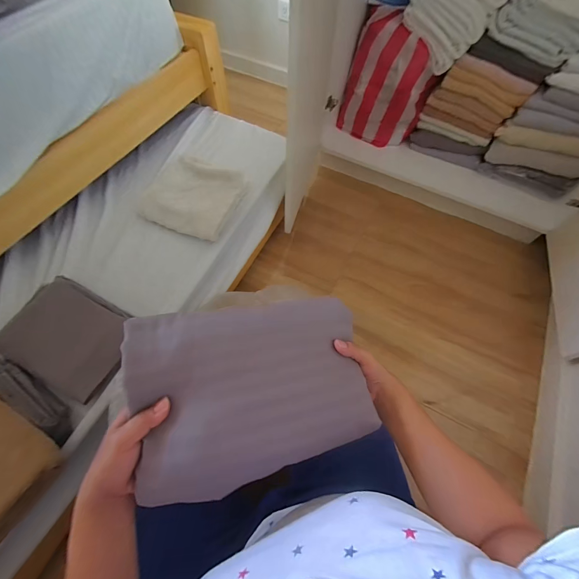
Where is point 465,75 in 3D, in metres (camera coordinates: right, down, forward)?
(0.547, -0.664, 0.886)

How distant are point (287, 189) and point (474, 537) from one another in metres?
0.742

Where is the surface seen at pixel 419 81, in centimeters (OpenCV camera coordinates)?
(41.7, -66.9, 91.9)

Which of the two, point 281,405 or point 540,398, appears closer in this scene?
point 281,405

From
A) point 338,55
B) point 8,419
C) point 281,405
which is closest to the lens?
point 281,405

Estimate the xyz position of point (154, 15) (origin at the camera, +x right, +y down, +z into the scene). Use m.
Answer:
(-0.341, -0.695, 0.725)

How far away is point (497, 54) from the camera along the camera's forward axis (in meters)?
0.818

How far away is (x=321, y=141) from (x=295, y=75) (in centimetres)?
60.5

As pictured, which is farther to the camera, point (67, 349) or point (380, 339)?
point (380, 339)

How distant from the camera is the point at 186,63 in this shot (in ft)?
2.776

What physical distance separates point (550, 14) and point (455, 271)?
685 mm

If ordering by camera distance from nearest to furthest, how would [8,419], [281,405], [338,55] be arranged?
[281,405] < [8,419] < [338,55]

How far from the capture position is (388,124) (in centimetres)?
104.8

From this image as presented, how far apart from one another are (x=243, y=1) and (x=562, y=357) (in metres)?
1.943

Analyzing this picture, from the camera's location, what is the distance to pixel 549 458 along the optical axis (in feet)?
2.215

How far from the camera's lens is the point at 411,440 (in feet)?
1.208

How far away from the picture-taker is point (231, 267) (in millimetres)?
803

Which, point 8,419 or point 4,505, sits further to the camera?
point 8,419

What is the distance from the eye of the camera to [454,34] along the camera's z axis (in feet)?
2.703

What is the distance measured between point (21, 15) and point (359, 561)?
94.2cm

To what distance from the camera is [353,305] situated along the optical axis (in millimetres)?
903

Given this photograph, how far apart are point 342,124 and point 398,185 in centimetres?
32.6

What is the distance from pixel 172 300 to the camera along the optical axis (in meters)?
0.660
